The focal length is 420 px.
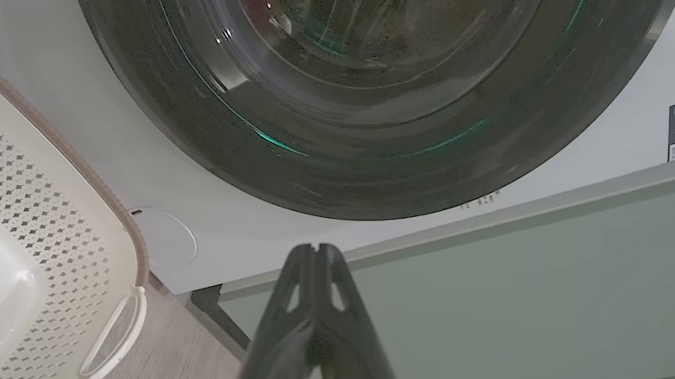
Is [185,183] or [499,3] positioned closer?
[499,3]

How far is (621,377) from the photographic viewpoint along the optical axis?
653 millimetres

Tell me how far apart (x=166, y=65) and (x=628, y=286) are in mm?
595

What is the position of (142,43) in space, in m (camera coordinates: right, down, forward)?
(-0.176, -0.132, 0.382)

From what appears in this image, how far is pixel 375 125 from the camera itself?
1.442ft

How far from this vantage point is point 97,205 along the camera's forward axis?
450 mm

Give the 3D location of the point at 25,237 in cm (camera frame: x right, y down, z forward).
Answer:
(-35.6, 5.4, 46.7)

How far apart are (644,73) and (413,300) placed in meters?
0.372

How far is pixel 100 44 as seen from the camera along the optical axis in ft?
1.264

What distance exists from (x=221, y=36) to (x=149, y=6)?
0.068 metres

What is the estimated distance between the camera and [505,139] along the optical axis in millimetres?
400

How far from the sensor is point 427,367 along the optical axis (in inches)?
27.24

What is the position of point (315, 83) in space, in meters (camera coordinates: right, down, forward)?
(-0.023, -0.110, 0.444)

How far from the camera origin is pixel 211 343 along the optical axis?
2.423ft

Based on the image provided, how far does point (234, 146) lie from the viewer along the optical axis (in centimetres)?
43.2

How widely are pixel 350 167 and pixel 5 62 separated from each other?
39.1cm

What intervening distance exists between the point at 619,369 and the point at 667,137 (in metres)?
0.412

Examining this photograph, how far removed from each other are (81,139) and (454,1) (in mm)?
434

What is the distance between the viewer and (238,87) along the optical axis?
41.5cm

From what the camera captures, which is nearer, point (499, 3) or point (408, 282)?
point (499, 3)

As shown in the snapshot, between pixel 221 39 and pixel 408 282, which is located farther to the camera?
pixel 408 282
